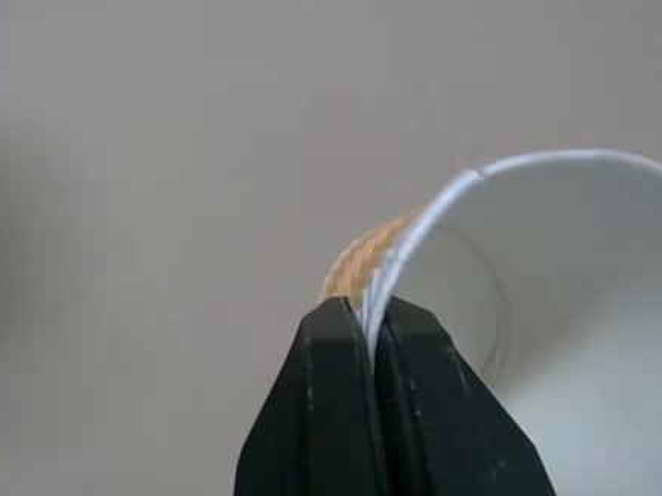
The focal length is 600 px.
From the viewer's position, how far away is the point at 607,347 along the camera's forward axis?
128 mm

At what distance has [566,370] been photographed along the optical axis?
139 mm

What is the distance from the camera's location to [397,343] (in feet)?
0.25

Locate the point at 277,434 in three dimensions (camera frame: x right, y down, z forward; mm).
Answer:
(-6, 20, 65)

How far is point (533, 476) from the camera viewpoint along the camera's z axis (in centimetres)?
6.2

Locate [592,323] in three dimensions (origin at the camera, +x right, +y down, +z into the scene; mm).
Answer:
(55, 16, 131)

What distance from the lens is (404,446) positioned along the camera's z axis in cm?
6.4

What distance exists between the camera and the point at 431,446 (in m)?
0.06

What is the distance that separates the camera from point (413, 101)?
0.27m

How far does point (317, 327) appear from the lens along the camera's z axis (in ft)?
0.26

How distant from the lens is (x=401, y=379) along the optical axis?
0.230 ft

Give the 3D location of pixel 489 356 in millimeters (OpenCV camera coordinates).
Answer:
(41, 28, 158)
